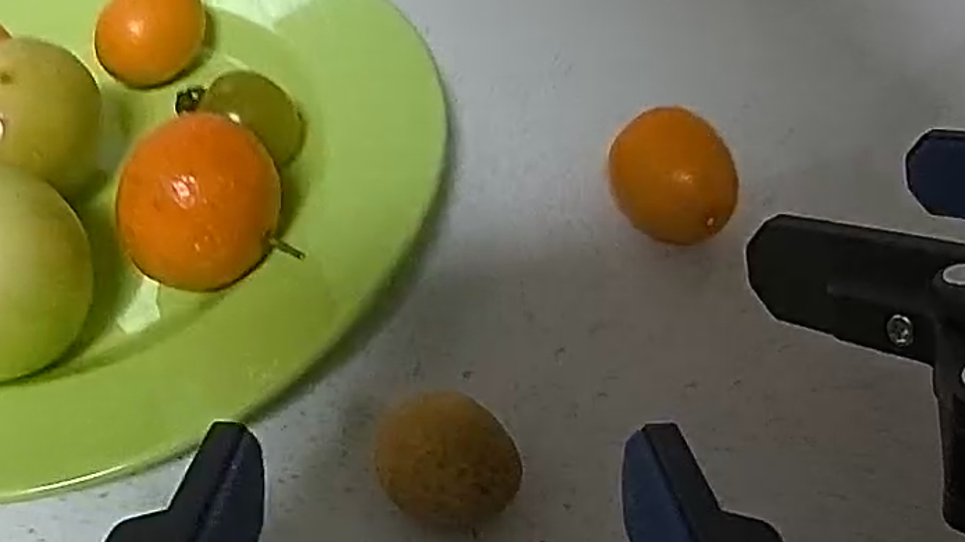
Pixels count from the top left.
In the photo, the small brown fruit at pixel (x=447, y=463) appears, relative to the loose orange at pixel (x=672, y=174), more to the left.
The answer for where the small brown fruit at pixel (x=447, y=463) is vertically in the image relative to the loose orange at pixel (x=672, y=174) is down.
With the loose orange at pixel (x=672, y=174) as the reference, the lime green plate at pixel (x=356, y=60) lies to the left in the picture.
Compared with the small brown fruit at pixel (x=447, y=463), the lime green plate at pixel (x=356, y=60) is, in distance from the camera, farther.
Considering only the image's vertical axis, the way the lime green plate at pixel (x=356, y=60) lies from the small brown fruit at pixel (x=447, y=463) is up.
